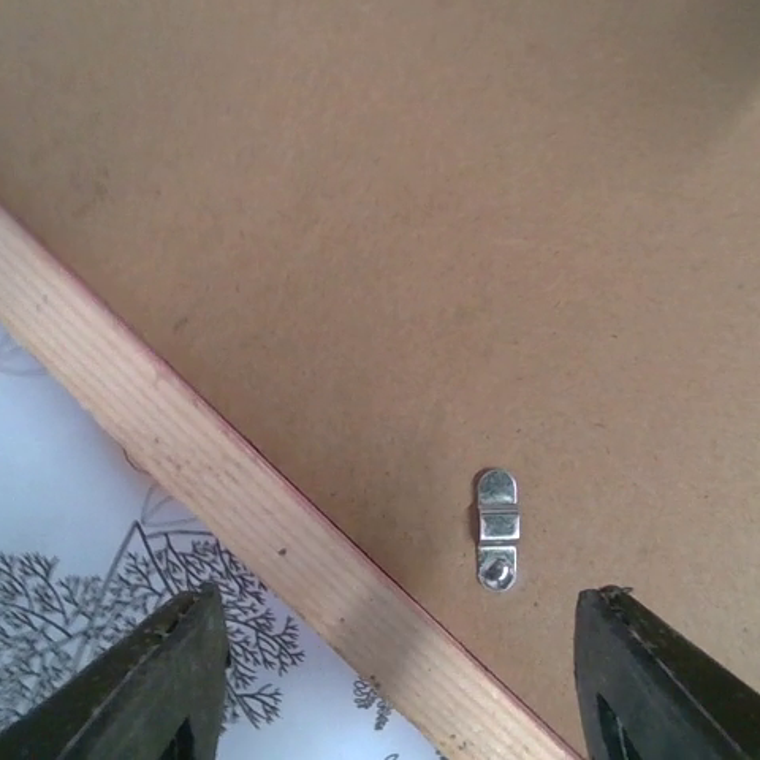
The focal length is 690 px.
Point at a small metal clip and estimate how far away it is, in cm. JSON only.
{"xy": [497, 490], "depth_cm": 13.5}
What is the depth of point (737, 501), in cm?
13.9
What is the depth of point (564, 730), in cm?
13.1
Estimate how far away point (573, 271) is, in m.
0.142
